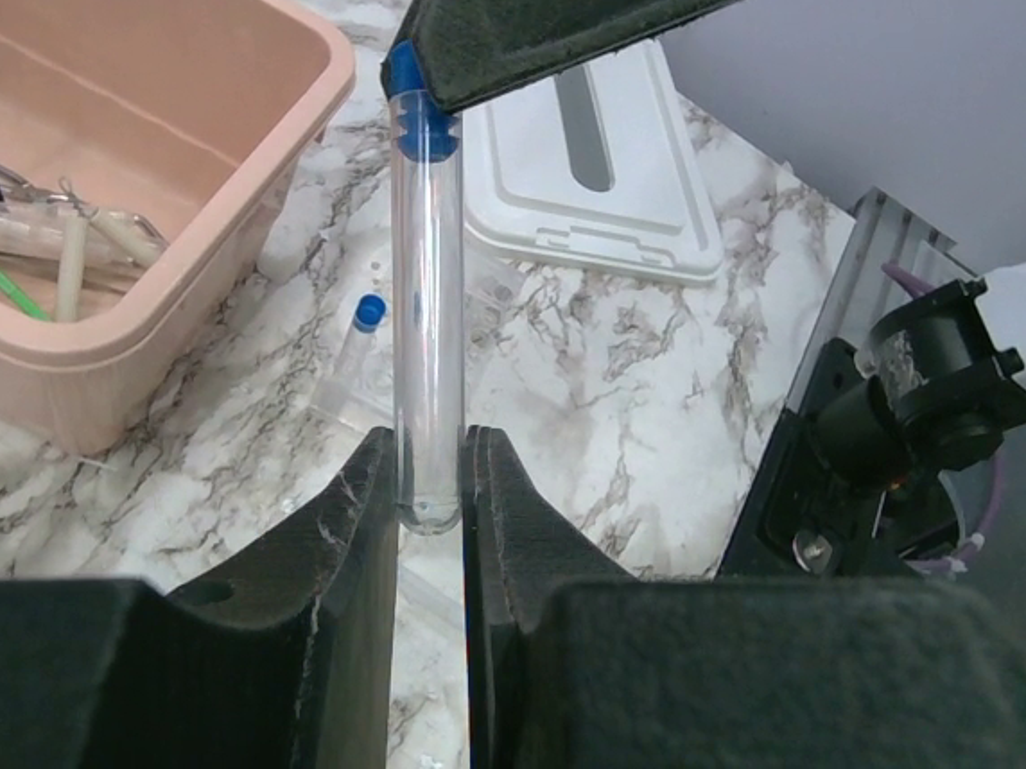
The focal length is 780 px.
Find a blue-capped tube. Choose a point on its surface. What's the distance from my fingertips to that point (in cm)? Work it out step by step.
Where the fingertips would meet: at (439, 446), depth: about 14.9 cm
Blue-capped tube: at (424, 131), depth: about 12.9 cm
Forward = object depth - fingertip depth = 12.9 - 14.9 = -2.0 cm
Right of the fingertips: about -0.2 cm
Down from the fingertips: about -5.5 cm
Total distance = sqrt(forward^2 + right^2 + down^2) = sqrt((-2.0)^2 + (-0.2)^2 + (-5.5)^2) = 5.9 cm
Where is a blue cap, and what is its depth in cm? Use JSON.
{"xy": [372, 303], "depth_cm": 36.1}
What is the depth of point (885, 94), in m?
0.662
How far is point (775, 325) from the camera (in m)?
0.584
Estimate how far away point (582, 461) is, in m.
0.461
